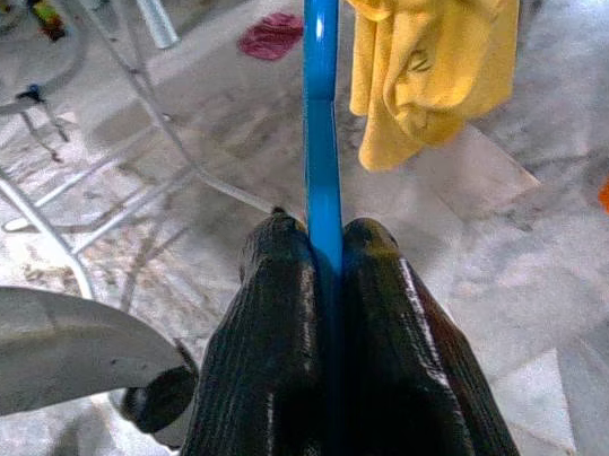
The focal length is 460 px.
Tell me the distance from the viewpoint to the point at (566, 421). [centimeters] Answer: Roughly 74.0 centimeters
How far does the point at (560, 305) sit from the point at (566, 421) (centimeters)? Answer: Roughly 20.3 centimeters
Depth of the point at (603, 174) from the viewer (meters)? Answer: Roughly 0.969 meters
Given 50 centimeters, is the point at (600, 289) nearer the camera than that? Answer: No
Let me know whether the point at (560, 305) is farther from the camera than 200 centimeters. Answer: No
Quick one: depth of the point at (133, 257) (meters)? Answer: Roughly 1.092 meters
